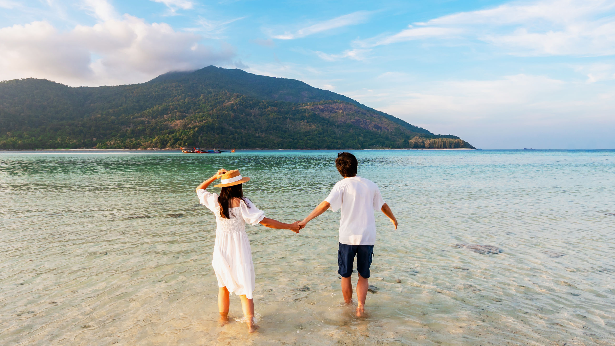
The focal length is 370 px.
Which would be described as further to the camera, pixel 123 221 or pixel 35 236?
pixel 123 221

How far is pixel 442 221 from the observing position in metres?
16.7

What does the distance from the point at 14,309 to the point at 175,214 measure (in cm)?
1031

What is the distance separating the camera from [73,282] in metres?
8.28

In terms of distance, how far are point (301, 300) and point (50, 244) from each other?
9.23 metres

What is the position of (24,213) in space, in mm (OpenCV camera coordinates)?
(-13829, 2007, 16805)

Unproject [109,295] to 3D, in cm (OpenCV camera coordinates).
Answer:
(-427, 263, 764)

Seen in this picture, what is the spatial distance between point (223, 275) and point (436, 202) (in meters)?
18.5

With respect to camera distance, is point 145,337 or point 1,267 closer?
point 145,337

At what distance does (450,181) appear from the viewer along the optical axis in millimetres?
36881

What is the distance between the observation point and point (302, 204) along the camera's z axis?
68.1 ft

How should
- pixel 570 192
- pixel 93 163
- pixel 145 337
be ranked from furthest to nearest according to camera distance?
pixel 93 163, pixel 570 192, pixel 145 337

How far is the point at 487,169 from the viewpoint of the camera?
2356 inches

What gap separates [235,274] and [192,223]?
9781 mm

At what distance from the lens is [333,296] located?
7.95m

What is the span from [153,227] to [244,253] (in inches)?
387

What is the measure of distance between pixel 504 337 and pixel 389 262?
423 centimetres

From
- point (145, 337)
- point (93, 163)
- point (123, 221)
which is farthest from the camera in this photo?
point (93, 163)

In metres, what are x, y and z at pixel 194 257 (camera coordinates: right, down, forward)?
(-3.35, 2.47, 10.58)

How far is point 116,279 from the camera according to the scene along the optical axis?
862 centimetres

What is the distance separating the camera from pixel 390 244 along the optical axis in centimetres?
1238

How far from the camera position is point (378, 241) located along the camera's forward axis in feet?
41.7

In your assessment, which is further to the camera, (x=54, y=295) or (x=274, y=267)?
(x=274, y=267)
